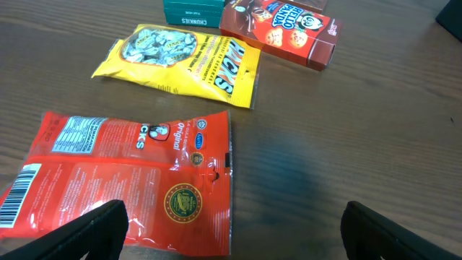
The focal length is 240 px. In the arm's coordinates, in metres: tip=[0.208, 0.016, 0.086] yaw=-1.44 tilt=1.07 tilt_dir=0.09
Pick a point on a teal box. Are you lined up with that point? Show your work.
Teal box: at (183, 20)
Where the gripper would land if lowered vertically: (222, 245)
Offset right in the image ≈ -0.060 m
Offset up in the image ≈ 0.273 m
Image right, in the arm's axes = (cos(yaw), sin(yaw)) = (cos(-1.44), sin(-1.44)) = (0.130, -0.991)
Image up, in the arm's axes = (-sin(yaw), cos(yaw)) = (0.991, 0.130)
Move = offset right × image right + offset up × image up = -0.060 × (0.130, -0.991) + 0.273 × (0.991, 0.130) = (0.263, 0.095) m
Target = tip + move = (0.208, 0.016) + (0.263, 0.095) = (0.471, 0.111) m
Distance to move = √(0.263² + 0.095²) = 0.280 m
Lined up (within 0.02 m)? 0.280 ≥ 0.02, so no
